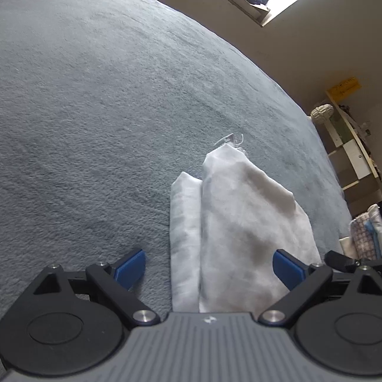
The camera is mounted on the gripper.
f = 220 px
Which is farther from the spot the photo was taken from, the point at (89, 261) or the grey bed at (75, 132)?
The grey bed at (75, 132) lies farther out.
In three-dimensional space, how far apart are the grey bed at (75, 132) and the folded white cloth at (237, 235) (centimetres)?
roughly 15.5 cm
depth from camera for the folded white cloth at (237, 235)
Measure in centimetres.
15.0 cm from the camera.
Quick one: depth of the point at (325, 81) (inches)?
About 52.2 in from the camera.
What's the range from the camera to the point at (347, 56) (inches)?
Looks like 43.3 in.
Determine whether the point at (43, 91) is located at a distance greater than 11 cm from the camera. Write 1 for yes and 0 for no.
1
